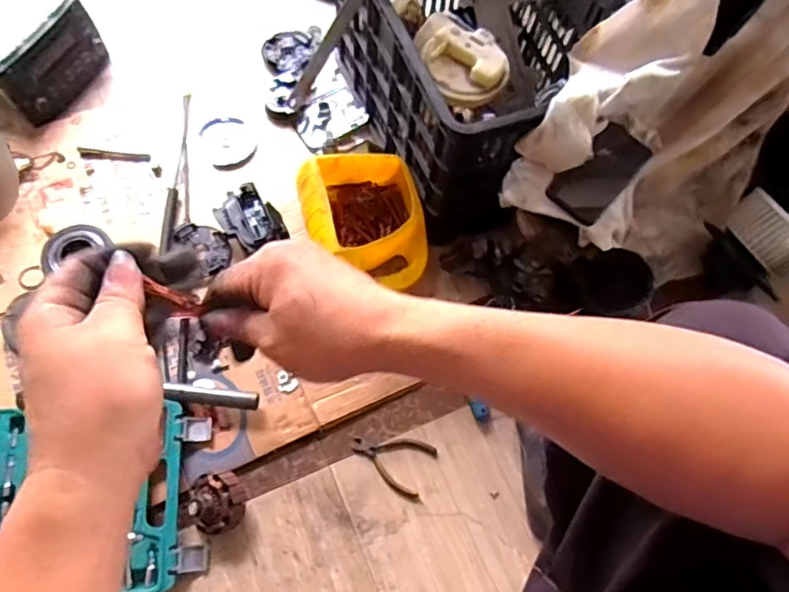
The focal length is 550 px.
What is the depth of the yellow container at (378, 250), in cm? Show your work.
Edge pixels: (387, 154), (387, 287)
Real size across the line of sight ≈ 20.9 cm
Size in pixels = 287 - 154 = 133 px
Distance from the camera = focal length · real size / size in pixels = 550 · 20.9 / 133 = 86.4 cm
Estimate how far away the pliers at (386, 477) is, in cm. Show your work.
Edge pixels: (352, 452), (438, 452)
Real size across the line of sight ≈ 12.4 cm
Size in pixels = 438 - 352 = 86 px
Distance from the camera = focal length · real size / size in pixels = 550 · 12.4 / 86 = 79.3 cm
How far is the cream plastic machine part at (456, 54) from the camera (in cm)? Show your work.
Edge pixels: (432, 14), (490, 101)
Real size across the line of sight ≈ 14.4 cm
Size in pixels = √((490 - 432)² + (101 - 14)²) = 105 px
Distance from the camera = focal length · real size / size in pixels = 550 · 14.4 / 105 = 75.4 cm
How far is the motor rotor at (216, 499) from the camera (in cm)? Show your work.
Edge pixels: (215, 474), (215, 534)
Real size across the line of sight ≈ 8.1 cm
Size in pixels = 534 - 474 = 60 px
Distance from the camera = focal length · real size / size in pixels = 550 · 8.1 / 60 = 74.2 cm
